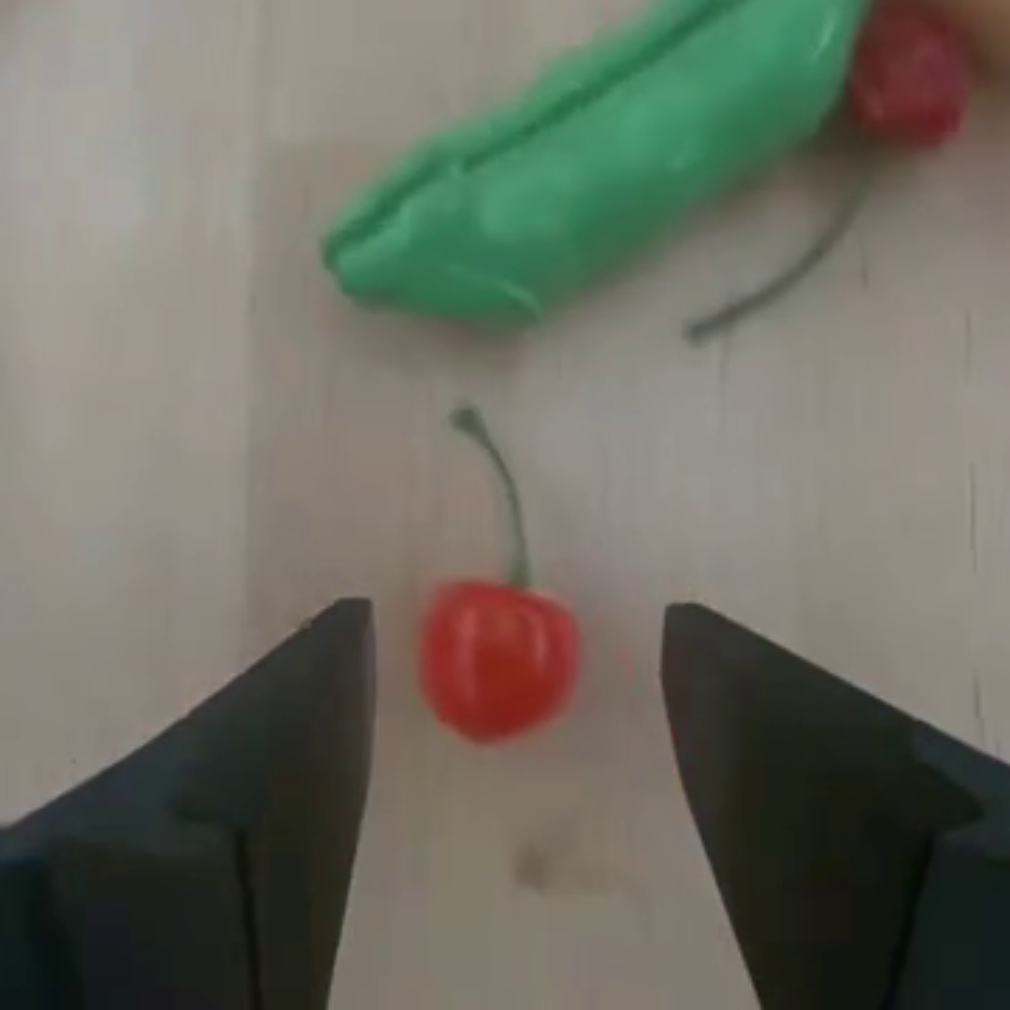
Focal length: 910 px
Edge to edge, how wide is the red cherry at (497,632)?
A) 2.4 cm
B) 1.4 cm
A
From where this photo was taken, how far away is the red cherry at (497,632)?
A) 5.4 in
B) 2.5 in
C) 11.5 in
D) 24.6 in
A
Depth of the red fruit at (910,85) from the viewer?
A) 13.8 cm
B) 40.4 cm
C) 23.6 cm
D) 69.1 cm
A
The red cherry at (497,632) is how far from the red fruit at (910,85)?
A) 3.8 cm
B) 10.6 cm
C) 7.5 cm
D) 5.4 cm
B
